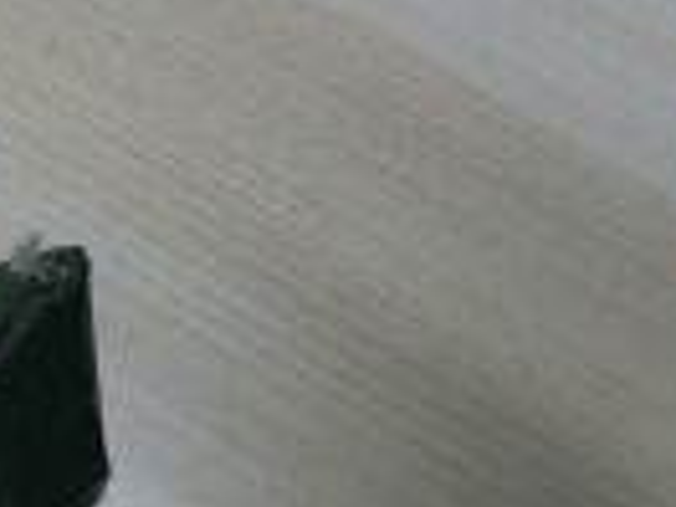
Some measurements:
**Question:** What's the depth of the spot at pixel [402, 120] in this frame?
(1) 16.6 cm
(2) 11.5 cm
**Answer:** 1

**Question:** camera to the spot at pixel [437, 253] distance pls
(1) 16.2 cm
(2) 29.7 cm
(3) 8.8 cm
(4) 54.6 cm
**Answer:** 1

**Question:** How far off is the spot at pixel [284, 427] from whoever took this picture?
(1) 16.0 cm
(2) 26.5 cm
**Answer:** 1

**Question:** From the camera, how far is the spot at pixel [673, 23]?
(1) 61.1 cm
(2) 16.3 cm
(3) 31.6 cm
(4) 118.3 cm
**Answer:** 2

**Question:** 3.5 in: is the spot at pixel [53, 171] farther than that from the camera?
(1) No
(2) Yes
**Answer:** 2

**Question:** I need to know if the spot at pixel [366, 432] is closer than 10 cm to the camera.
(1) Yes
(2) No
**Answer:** 2

